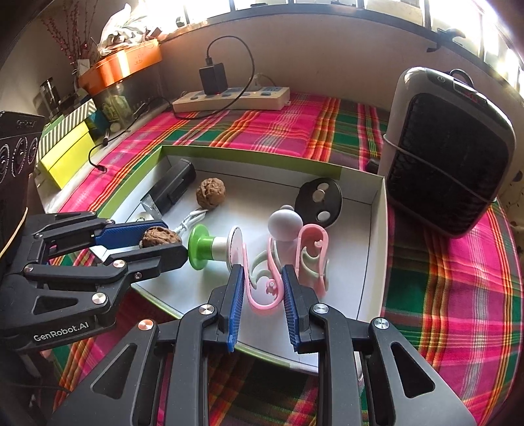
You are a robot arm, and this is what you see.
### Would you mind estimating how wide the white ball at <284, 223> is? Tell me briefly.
The white ball at <284, 223> is roughly 1 inch across.

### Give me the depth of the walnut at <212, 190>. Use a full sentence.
The walnut at <212, 190> has a depth from the camera of 7 inches.

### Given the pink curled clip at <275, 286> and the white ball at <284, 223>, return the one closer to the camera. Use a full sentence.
The pink curled clip at <275, 286> and the white ball at <284, 223> differ in depth, and the closer of them is the pink curled clip.

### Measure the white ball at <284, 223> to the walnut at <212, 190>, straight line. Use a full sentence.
Measured point to point, the white ball at <284, 223> and the walnut at <212, 190> are 3 inches apart.

